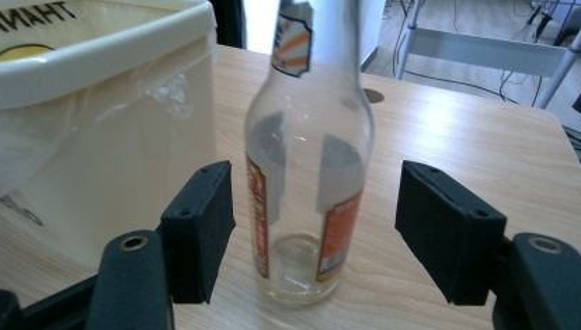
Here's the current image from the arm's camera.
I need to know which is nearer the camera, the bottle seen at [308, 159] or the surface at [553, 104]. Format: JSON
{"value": "bottle seen at [308, 159]"}
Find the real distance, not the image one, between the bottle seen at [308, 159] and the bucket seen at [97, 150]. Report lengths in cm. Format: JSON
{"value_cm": 11.9}
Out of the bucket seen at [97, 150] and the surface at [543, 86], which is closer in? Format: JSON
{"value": "bucket seen at [97, 150]"}
